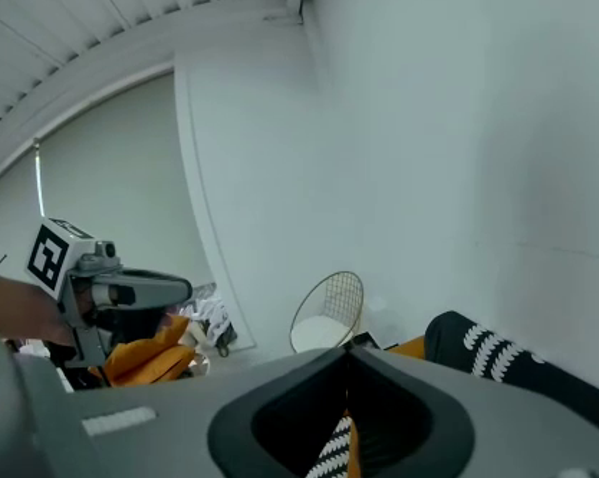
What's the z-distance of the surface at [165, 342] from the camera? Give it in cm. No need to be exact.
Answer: 112 cm
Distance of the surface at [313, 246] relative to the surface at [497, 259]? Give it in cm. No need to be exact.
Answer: 125 cm
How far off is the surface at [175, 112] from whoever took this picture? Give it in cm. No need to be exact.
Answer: 164 cm
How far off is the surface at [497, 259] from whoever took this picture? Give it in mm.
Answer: 458 mm
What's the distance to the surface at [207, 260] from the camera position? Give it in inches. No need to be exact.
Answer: 65 in
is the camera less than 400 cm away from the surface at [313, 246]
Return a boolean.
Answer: true
